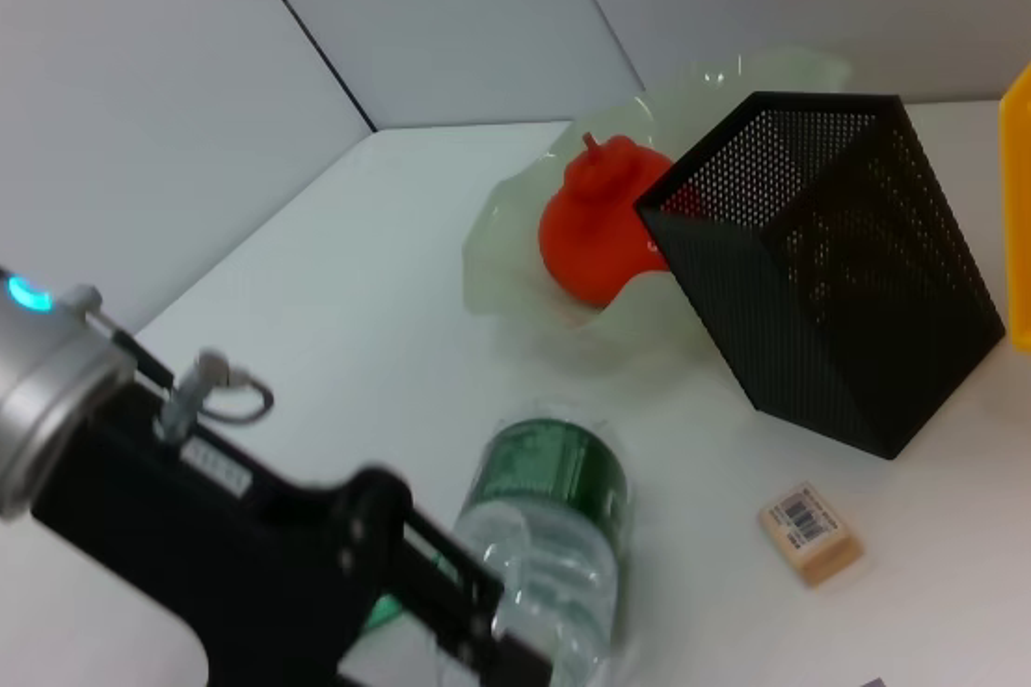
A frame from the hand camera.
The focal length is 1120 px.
Out of the orange and the eraser, closest to the camera is the eraser.
The eraser is roughly 0.9 inches across.
The camera sees the bottle at a depth of 15.1 inches.
